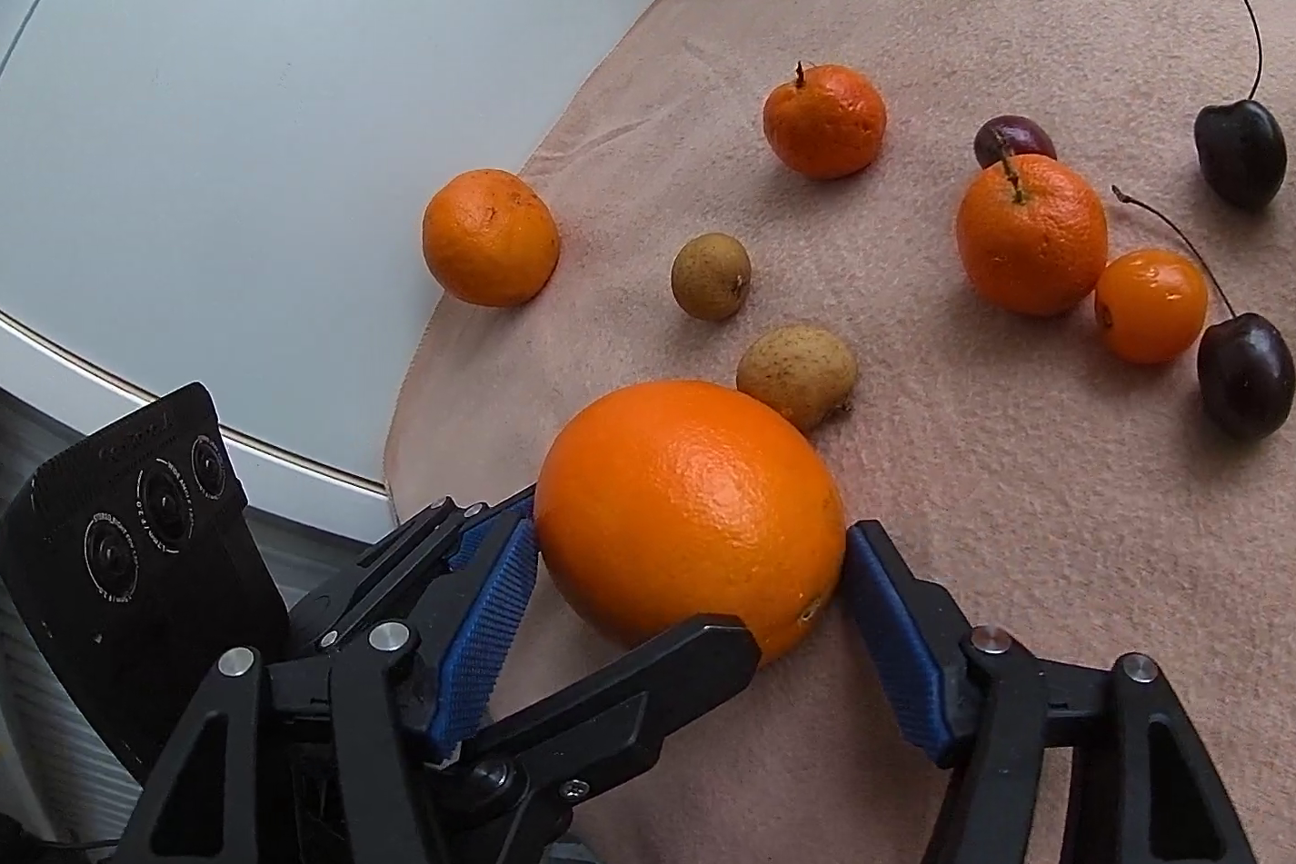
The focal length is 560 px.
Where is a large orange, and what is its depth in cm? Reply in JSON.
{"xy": [681, 500], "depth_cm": 9.4}
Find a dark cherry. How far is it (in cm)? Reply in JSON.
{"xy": [1024, 134], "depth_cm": 11.3}
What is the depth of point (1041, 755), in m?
0.047
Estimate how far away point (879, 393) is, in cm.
13.4
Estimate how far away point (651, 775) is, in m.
0.127
